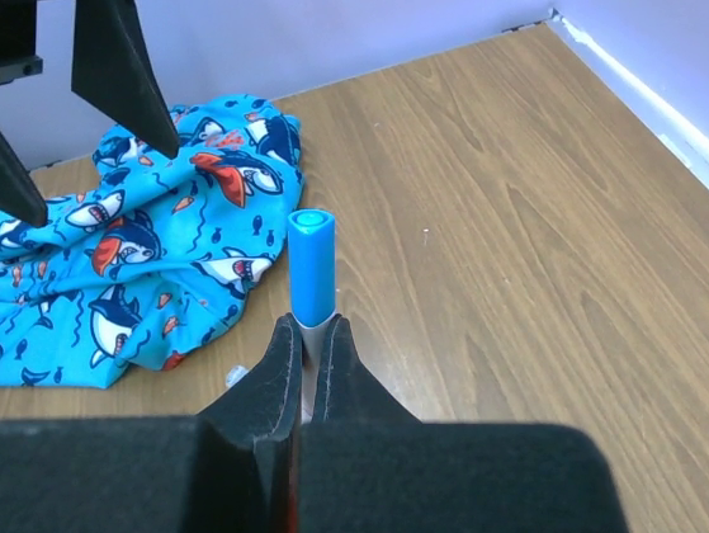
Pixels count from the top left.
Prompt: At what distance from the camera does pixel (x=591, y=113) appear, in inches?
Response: Approximately 19 in.

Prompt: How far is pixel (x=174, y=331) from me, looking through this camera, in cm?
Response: It's about 38 cm away.

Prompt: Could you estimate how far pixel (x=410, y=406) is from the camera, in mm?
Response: Depth: 349 mm.

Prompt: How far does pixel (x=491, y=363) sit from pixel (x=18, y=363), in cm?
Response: 38 cm

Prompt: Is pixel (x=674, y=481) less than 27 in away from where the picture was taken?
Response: yes

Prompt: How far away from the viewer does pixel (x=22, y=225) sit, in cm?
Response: About 46 cm from the camera.

